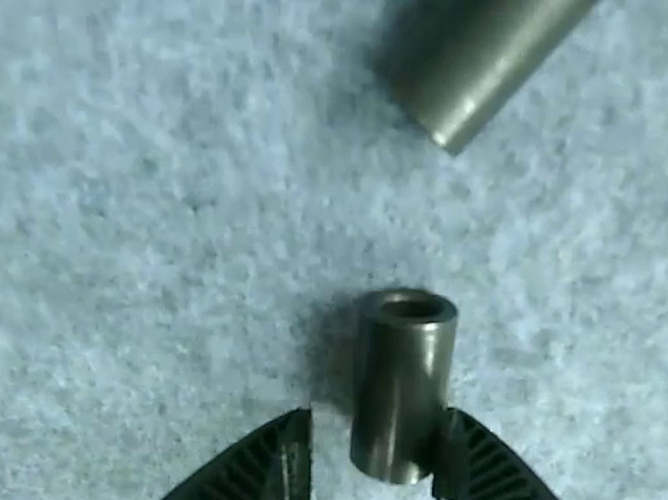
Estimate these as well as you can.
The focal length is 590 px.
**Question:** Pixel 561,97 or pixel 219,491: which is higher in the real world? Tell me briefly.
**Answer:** Of pixel 561,97 and pixel 219,491, pixel 219,491 is higher.

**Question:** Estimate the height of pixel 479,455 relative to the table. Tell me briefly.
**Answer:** Measured up from the table, pixel 479,455 is at 2.0cm.

